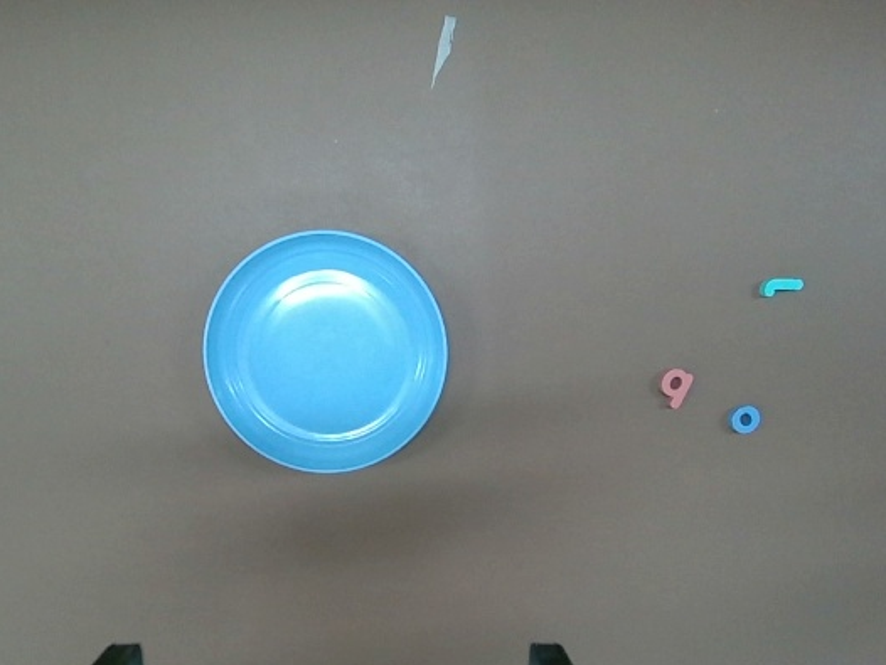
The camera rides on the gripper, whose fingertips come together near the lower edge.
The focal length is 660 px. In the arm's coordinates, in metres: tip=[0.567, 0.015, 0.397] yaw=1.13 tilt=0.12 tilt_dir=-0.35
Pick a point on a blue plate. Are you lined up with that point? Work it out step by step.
Blue plate: at (327, 345)
Where the gripper would land: (361, 389)
Gap right in the image ≈ -0.027 m
Gap up in the image ≈ 0.037 m
Image right, in the arm's axes = (cos(yaw), sin(yaw)) = (cos(1.13), sin(1.13)) = (0.427, 0.904)
Image up, in the arm's axes = (-sin(yaw), cos(yaw)) = (-0.904, 0.427)
Move = gap right × image right + gap up × image up = -0.027 × (0.427, 0.904) + 0.037 × (-0.904, 0.427) = (-0.045, -0.009) m
Target = tip + move = (0.567, 0.015) + (-0.045, -0.009) = (0.522, 0.006) m
Length of the move = √((-0.045)² + (-0.009)²) = 0.046 m
Lined up (within 0.02 m)? 0.046 ≥ 0.02, so no
